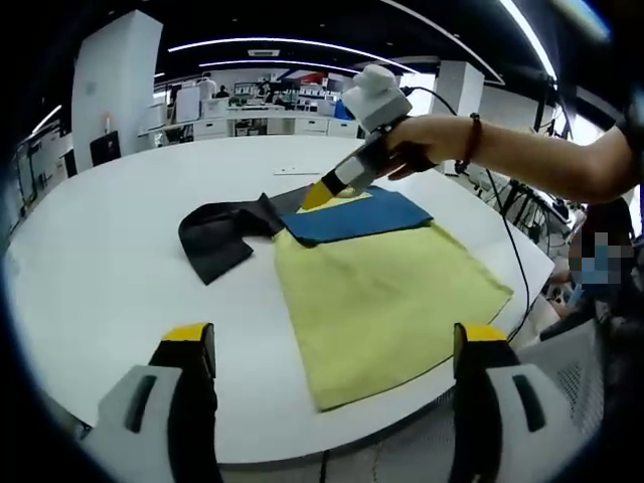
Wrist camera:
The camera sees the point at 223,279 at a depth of 25 centimetres.
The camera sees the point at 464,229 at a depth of 45 centimetres.
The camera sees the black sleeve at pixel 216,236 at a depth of 29 centimetres.
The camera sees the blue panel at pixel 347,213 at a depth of 41 centimetres.
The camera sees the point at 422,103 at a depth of 440 centimetres.
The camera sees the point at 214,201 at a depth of 40 centimetres.
